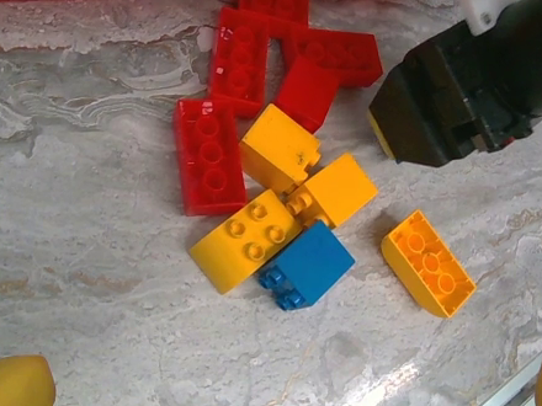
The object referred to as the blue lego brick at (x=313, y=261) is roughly 4.9 cm long.
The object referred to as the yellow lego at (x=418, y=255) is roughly 6.3 cm long.
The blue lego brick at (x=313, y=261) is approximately 3.1 cm in width.
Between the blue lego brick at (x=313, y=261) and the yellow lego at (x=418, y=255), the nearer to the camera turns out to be the blue lego brick.
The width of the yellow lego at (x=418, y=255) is 3.7 cm.
